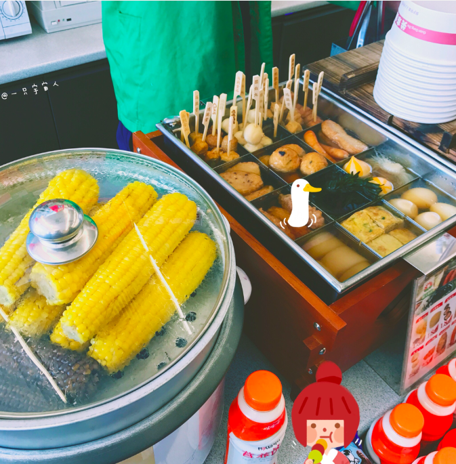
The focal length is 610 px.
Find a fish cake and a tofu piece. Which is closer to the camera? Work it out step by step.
Fish cake: pixel (342, 137), depth ≈ 102.5 cm
Tofu piece: pixel (362, 226), depth ≈ 86.9 cm
Compare the depths: 86.9 < 102.5
Closer: tofu piece
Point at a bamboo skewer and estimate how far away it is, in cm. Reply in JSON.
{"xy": [220, 118], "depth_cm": 94.4}
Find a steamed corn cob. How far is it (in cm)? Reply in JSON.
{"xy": [129, 267], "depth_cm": 64.5}
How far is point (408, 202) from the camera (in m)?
0.923
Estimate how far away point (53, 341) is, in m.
0.614
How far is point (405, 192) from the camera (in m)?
0.956
